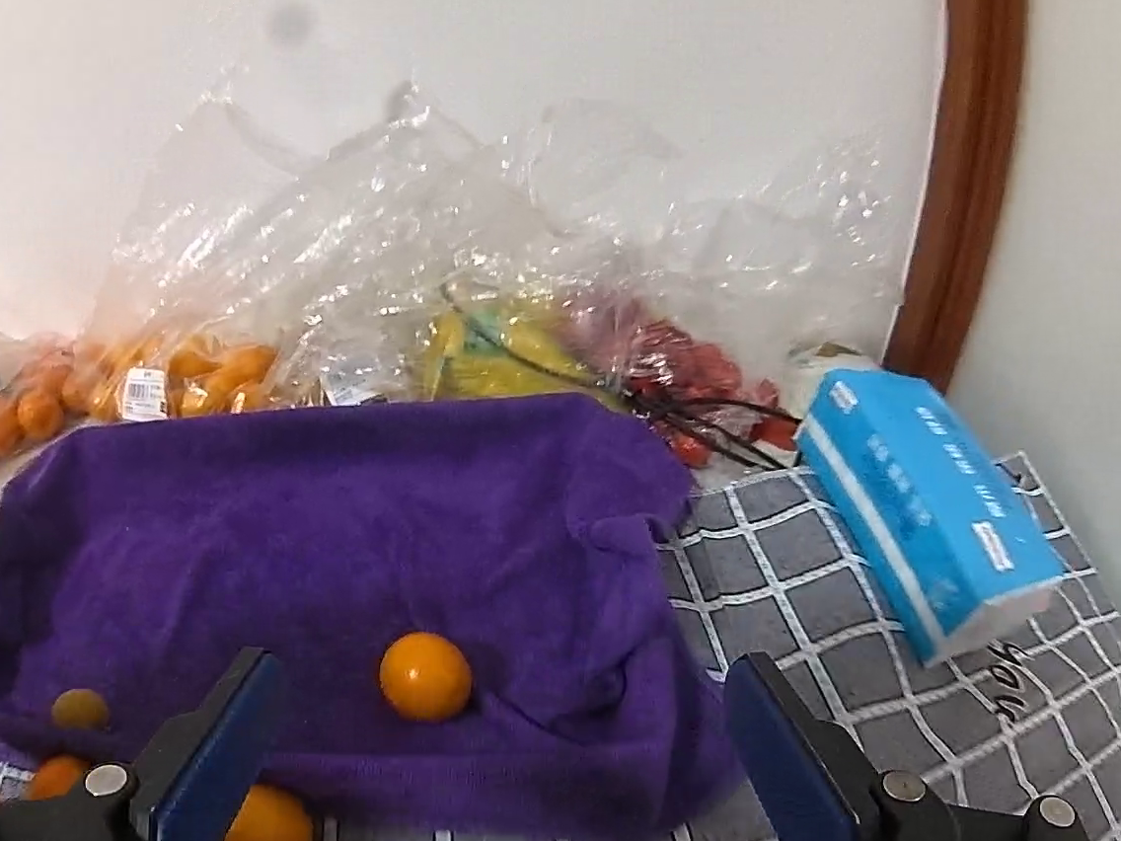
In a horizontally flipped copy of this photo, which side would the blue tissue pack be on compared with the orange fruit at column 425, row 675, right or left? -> left
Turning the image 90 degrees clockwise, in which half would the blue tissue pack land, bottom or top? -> bottom
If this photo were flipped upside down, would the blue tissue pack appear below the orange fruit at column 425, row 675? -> yes
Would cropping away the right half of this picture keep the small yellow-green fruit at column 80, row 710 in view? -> yes
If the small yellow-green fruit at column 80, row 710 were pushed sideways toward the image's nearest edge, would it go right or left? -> left
